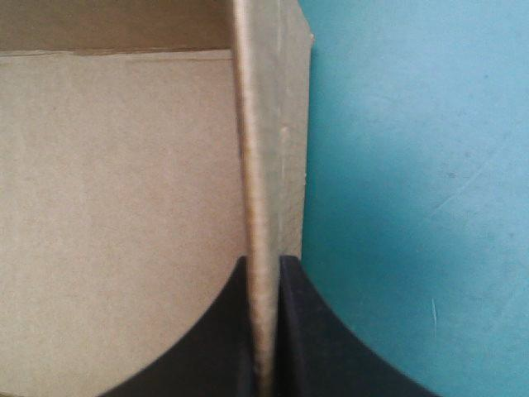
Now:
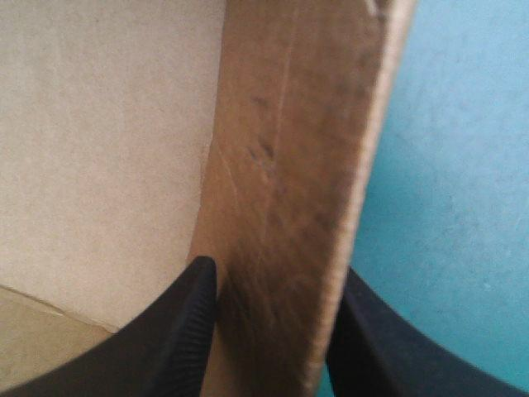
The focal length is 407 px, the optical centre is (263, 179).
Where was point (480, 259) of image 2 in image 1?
hidden
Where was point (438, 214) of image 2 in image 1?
hidden
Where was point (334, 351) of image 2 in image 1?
on the gripper
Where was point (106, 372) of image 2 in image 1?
on the gripper
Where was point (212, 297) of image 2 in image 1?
on the gripper
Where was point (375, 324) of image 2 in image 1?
on the gripper
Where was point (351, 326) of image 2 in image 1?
on the gripper
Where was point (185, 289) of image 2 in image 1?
on the gripper
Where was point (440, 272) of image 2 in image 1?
hidden
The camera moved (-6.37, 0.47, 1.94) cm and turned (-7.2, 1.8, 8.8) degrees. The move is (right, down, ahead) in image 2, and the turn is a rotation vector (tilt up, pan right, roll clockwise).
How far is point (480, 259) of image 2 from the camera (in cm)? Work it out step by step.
In image 1: hidden, so can't triangulate
Depth ≈ 17.6 cm
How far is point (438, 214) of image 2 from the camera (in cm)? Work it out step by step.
In image 1: hidden, so can't triangulate
Depth ≈ 17.6 cm
